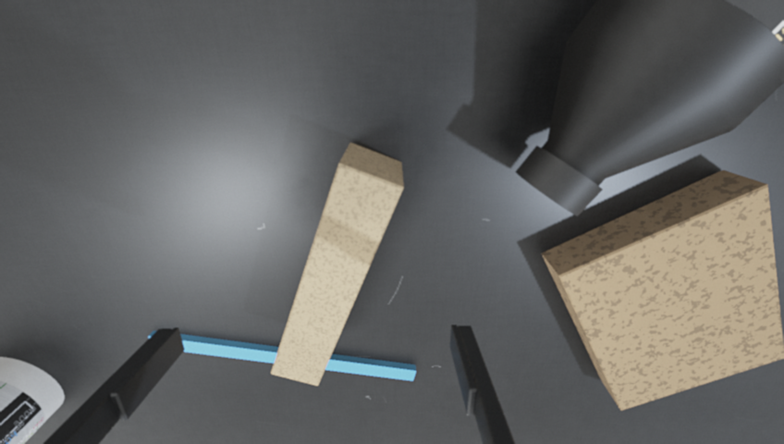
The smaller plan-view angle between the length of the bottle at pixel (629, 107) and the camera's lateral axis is 59°.
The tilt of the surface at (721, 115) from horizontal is 34°.
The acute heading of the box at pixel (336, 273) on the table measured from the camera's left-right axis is 69°.
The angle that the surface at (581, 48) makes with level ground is 84°.
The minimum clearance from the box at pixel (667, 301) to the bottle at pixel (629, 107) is 1.5 inches.
